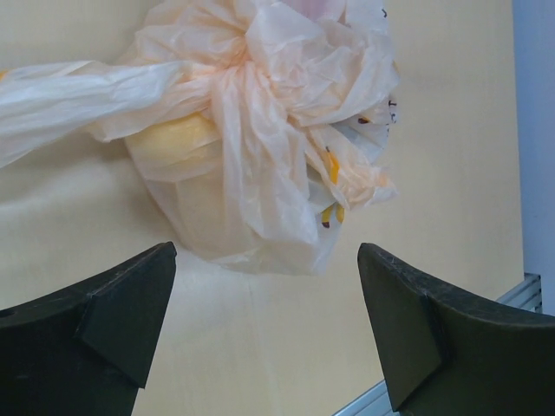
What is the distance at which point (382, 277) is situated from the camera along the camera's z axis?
11.8 centimetres

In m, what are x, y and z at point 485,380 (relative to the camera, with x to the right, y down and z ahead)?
(0.038, 0.031, 0.062)

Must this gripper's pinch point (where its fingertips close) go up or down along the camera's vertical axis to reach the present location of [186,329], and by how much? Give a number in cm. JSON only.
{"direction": "down", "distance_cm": 8.4}

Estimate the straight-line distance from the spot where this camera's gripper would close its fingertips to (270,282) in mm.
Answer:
195

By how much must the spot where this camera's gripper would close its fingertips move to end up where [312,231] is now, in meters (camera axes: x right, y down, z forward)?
(0.025, -0.005, 0.054)

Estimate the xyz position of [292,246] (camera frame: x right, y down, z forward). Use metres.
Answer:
(0.008, 0.021, 0.209)

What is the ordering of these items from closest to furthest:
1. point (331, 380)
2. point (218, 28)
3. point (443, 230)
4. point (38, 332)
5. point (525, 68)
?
point (38, 332) < point (218, 28) < point (331, 380) < point (443, 230) < point (525, 68)

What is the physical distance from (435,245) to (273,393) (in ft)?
1.014

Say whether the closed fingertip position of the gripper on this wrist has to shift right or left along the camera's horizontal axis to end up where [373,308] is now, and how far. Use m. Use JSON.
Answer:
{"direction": "right", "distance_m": 0.042}

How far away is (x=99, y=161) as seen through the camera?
0.819 feet

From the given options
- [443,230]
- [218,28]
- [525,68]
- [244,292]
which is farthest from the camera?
[525,68]

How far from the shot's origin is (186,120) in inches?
7.82

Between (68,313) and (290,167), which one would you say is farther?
(290,167)

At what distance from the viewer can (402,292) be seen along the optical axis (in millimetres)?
99

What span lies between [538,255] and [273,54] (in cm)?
72.4

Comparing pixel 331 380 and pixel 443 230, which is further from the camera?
pixel 443 230

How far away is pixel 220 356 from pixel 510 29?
28.30 inches

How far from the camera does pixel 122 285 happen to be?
0.332 feet

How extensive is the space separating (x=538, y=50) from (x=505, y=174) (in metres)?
0.220

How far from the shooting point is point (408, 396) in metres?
0.096

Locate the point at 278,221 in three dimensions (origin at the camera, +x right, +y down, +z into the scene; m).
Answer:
(-0.001, 0.005, 0.199)

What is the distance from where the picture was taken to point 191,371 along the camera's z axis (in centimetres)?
29.3

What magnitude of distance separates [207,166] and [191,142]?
17 mm

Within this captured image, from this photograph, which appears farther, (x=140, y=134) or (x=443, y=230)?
(x=443, y=230)

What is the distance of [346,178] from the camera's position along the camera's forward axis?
0.247 meters

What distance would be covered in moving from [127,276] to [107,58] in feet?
0.704

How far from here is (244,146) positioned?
187mm
